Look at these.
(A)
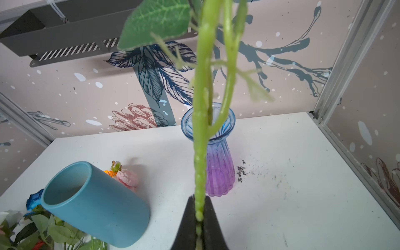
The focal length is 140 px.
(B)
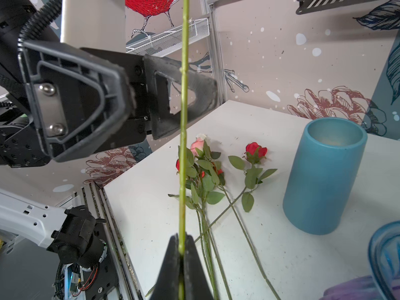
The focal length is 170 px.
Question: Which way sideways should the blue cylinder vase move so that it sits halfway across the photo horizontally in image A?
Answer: right

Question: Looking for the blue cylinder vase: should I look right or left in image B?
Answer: right

